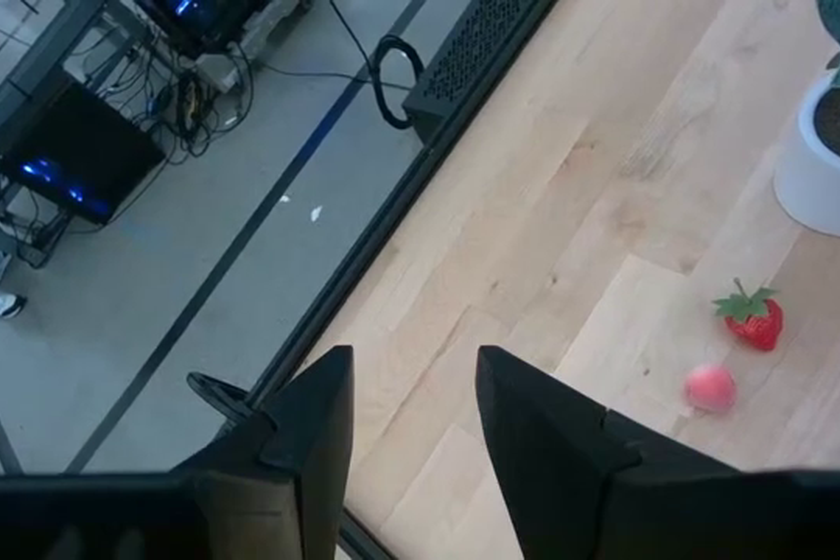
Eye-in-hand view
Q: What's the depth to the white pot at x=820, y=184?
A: 33.0 cm.
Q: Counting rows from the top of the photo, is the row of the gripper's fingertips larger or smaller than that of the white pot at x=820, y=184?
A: Larger.
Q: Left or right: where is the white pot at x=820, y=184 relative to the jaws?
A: Right.
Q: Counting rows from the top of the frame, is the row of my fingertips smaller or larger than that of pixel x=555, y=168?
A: Larger.
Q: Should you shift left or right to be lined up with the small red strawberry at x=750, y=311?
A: Right.
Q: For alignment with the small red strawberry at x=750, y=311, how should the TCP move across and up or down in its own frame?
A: Right 24.4 cm and down 7.6 cm.
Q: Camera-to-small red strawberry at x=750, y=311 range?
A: 33.6 cm.
